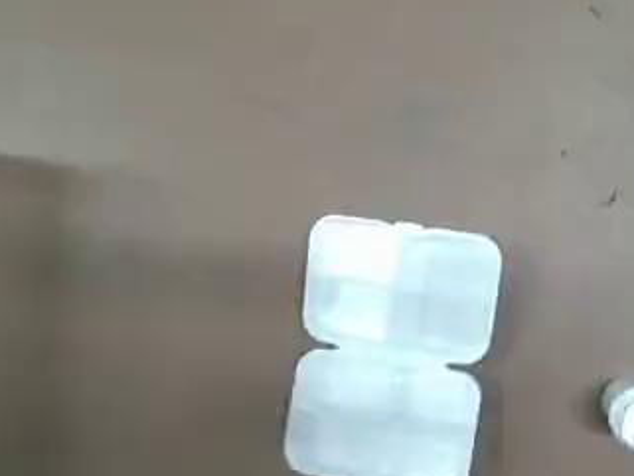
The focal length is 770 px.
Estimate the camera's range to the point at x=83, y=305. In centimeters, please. 50.1 cm
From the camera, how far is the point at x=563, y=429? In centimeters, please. 42.9 cm
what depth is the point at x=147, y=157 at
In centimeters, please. 48.9 cm
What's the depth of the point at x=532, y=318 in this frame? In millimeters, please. 433 mm
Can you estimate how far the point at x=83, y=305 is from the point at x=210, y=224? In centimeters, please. 9.9 cm
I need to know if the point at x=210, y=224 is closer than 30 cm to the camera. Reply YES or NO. NO
